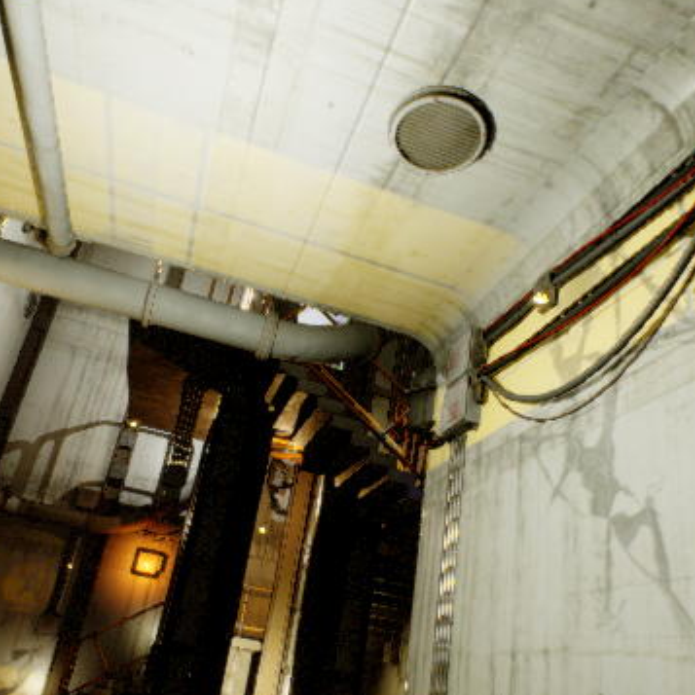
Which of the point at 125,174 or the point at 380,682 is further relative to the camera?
the point at 380,682

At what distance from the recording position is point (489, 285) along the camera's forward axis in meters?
6.95

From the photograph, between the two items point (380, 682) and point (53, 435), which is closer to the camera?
point (380, 682)

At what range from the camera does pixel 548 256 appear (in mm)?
6157

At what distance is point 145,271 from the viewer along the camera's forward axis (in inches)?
824

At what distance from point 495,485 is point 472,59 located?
3.51m

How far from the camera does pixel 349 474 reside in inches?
454

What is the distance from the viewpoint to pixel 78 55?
208 inches

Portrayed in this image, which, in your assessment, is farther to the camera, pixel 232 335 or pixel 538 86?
pixel 232 335

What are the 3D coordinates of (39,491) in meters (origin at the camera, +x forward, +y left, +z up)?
(16.77, 8.69, -4.11)

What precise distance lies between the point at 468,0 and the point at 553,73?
33.2 inches

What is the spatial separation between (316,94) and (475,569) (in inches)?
171

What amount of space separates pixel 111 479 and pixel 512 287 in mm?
14540

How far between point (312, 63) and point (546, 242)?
2672 millimetres

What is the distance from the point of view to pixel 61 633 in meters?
15.1

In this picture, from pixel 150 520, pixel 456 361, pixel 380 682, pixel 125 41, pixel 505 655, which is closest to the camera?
pixel 505 655

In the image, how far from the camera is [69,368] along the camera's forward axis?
1863cm

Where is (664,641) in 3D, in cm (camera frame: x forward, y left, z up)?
(342, -179, -168)

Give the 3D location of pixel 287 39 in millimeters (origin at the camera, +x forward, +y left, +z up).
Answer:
(4951, 466, 2231)

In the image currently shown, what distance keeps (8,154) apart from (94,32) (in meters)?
1.97

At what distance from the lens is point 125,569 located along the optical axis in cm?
1654

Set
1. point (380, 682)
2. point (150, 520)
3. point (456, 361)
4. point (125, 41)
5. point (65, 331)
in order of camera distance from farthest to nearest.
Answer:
point (65, 331) → point (150, 520) → point (380, 682) → point (456, 361) → point (125, 41)

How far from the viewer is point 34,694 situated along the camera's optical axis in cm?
1452
